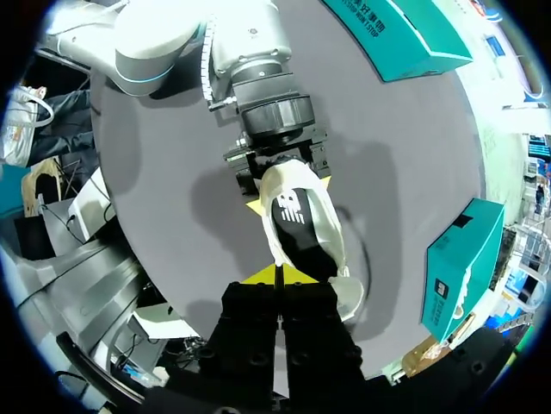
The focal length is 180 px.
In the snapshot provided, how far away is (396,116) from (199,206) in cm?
40.6

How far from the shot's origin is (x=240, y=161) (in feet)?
0.714

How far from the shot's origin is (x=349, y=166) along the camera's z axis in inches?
11.47

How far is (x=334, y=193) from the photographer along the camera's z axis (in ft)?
0.973

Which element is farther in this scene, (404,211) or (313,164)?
(404,211)

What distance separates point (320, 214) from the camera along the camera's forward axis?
0.774 feet

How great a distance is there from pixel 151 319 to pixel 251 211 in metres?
0.828

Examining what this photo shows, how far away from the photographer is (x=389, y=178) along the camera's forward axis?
0.300m

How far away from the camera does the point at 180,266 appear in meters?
0.298

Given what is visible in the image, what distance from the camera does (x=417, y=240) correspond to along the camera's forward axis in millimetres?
328

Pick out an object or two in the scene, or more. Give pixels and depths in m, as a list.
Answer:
- shoe (306, 228): 0.262 m

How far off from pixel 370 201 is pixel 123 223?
495 millimetres

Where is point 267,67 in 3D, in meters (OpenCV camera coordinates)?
(-0.013, -0.139, 0.158)

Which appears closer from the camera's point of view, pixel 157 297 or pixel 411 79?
pixel 411 79

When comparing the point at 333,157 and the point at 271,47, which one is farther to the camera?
the point at 333,157

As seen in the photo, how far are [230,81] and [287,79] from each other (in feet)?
0.482

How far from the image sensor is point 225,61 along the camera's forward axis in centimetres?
14.6

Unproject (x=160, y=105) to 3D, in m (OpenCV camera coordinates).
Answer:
(-0.216, -0.169, 0.249)
